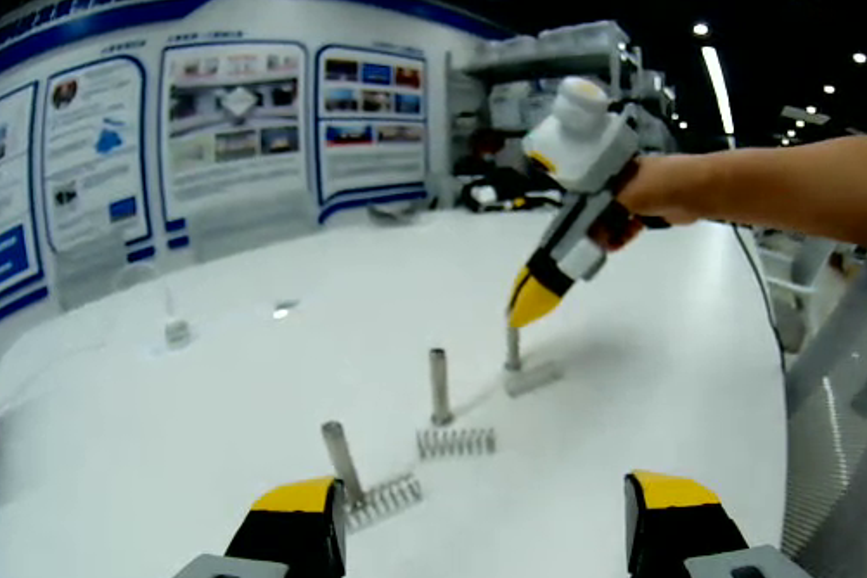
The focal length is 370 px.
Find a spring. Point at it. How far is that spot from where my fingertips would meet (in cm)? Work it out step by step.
Where the fingertips would meet: at (488, 480), depth ≈ 11.6 cm
Spring: at (435, 442), depth ≈ 23.8 cm
Forward = object depth - fingertip depth = 23.8 - 11.6 = 12.2 cm
Right of the fingertips ≈ -3.3 cm
Down from the fingertips ≈ 3.3 cm
Straight-line distance = √(forward² + right² + down²) = √(12.2² + (-3.3)² + 3.3²) = 13.1 cm
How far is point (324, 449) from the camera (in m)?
0.227
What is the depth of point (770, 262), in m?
1.112
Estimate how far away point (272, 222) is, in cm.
95.6
